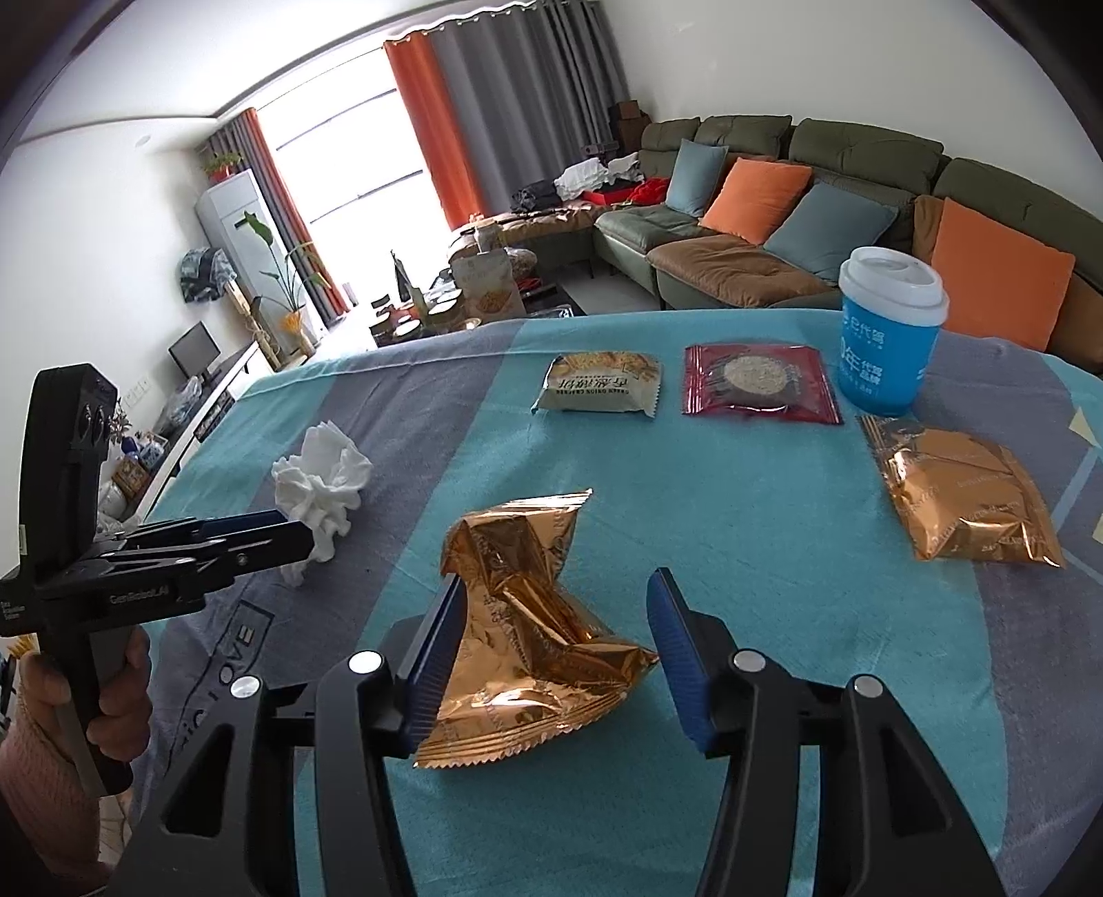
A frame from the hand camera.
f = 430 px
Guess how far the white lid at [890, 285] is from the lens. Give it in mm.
130 millimetres.
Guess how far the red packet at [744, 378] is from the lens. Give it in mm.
205 millimetres.
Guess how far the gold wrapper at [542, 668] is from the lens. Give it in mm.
117 millimetres.
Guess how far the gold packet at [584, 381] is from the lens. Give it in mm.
222 millimetres.
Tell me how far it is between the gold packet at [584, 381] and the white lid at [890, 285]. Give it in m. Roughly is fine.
0.17 metres.
